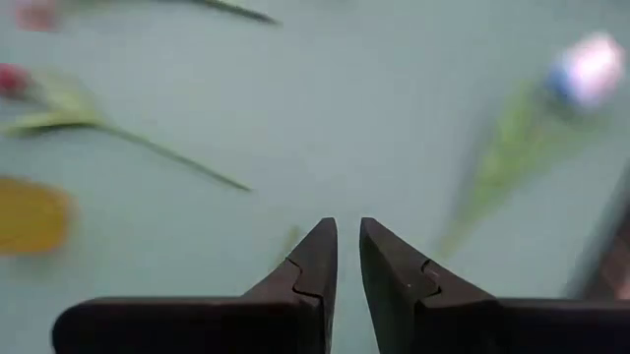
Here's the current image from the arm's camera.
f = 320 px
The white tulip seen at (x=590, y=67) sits 23 cm from the camera.
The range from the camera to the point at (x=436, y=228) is 24 cm.
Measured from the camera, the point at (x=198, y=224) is 28 cm away.
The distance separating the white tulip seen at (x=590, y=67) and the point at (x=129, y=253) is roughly 40 cm.
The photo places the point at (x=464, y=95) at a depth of 26 cm.
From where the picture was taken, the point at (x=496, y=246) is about 23 cm away.
